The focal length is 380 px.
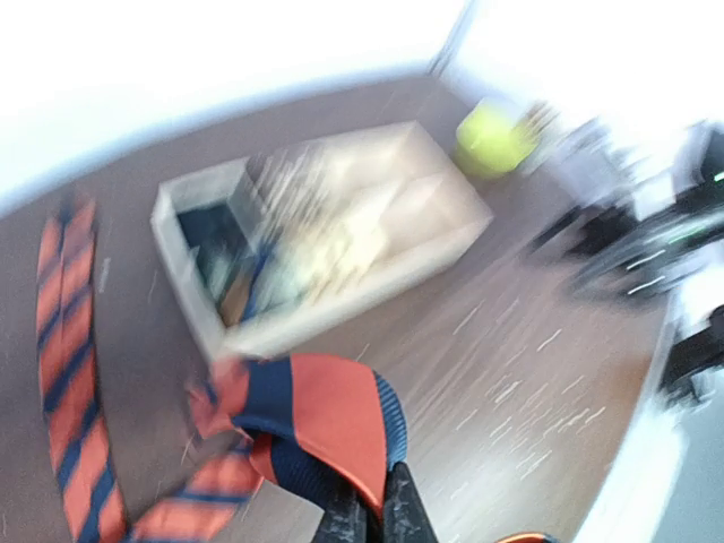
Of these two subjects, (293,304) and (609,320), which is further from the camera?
(609,320)

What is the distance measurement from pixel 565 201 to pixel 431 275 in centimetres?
38.3

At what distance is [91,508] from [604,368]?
0.621 metres

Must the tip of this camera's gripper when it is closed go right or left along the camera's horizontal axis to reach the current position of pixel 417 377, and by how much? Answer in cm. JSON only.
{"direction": "right", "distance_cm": 4.6}

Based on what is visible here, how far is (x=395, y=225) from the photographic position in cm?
44.1

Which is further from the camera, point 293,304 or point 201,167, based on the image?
point 201,167

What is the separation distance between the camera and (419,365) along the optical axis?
385 millimetres

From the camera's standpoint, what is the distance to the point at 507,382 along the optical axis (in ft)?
1.333

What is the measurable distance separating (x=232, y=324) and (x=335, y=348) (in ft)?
0.393

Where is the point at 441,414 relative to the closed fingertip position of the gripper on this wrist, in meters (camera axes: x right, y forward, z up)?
(0.069, 0.271, -0.079)

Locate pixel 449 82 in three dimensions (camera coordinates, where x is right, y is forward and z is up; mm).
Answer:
(175, 765, 453)

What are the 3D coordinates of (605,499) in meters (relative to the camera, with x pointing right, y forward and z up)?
(0.290, 0.359, -0.268)

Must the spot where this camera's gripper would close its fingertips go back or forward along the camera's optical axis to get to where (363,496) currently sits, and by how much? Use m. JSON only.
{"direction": "back", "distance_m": 0.020}

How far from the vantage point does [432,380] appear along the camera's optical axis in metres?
0.381

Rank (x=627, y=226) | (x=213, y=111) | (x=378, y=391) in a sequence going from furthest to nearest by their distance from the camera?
1. (x=213, y=111)
2. (x=627, y=226)
3. (x=378, y=391)

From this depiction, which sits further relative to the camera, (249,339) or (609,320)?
(609,320)

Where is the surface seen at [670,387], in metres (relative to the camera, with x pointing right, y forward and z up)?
(0.498, 0.486, -0.174)

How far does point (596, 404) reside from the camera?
0.429 m

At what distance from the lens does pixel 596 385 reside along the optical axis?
1.463ft

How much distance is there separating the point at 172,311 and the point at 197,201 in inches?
4.26

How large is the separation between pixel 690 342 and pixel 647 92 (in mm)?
453

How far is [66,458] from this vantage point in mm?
230

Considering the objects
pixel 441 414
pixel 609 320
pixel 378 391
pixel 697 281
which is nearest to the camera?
pixel 378 391

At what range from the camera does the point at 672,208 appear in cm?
25.9

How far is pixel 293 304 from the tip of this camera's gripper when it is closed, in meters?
0.219

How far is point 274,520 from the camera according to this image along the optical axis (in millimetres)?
268

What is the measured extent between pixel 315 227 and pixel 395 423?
0.285 meters
